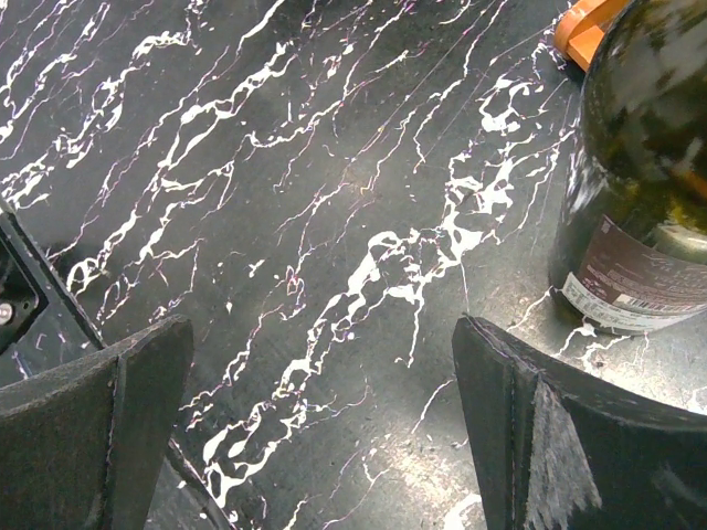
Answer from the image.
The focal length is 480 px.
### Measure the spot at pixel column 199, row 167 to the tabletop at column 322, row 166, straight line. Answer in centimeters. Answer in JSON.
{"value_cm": 11.1}

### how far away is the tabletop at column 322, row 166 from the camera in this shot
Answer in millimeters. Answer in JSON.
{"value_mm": 356}

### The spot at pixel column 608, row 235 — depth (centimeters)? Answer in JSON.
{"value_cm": 14.2}

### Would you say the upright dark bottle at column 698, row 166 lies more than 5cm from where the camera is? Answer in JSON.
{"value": true}

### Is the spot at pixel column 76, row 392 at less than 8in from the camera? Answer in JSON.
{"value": true}

